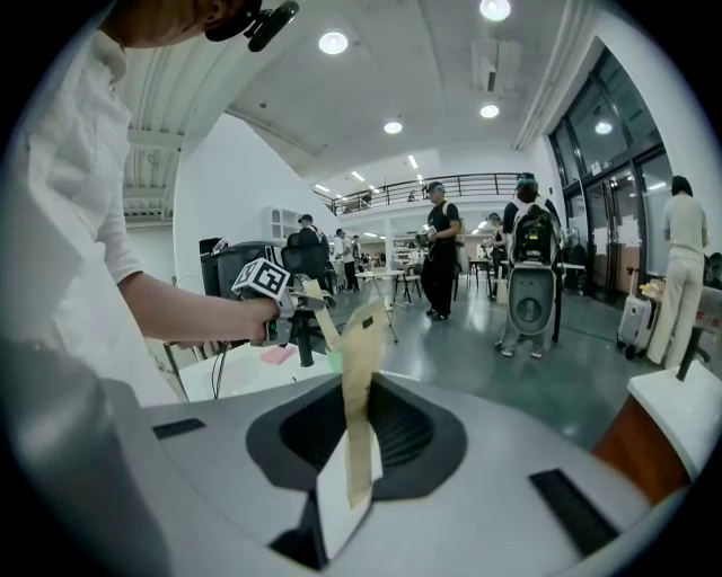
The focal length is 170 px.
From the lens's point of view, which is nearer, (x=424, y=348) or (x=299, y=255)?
(x=424, y=348)

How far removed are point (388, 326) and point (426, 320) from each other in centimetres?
52.9

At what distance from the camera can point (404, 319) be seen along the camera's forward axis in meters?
2.198

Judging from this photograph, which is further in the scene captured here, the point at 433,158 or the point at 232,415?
the point at 433,158

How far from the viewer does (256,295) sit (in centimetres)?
29.9

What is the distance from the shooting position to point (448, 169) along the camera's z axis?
496.1cm

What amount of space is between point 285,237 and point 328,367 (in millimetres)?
3081

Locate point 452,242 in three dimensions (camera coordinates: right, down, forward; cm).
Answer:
(101.7, -53.7, 176.2)

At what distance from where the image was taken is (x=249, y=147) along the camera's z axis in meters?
2.160

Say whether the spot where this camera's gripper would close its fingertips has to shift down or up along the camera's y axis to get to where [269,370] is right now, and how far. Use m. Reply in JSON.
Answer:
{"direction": "down", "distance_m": 0.212}

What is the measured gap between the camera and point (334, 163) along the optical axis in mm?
6076

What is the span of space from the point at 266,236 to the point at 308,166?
5.694 m

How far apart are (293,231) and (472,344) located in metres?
3.410

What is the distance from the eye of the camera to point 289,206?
313.8 cm

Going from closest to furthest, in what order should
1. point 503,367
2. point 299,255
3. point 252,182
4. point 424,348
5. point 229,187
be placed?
point 503,367 < point 424,348 < point 299,255 < point 229,187 < point 252,182

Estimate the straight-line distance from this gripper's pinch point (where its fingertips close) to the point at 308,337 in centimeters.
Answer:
45.3

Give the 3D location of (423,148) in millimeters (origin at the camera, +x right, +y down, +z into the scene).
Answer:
(2126, -5017, 4778)

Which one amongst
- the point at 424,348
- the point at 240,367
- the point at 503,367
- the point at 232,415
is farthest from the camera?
the point at 424,348

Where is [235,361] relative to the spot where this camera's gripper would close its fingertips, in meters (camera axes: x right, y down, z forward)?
(-0.472, 0.214, 0.414)

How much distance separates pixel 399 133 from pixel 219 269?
21.007 ft

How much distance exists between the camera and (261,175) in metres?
2.484

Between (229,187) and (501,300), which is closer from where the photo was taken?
(229,187)

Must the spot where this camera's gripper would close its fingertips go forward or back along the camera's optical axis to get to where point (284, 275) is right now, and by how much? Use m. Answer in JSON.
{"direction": "forward", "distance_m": 0.208}

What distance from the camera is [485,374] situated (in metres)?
1.016

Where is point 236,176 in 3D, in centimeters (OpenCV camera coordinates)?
(-205.2, -184.3, 206.0)

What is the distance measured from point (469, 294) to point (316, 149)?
23.996 feet

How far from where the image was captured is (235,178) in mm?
2054
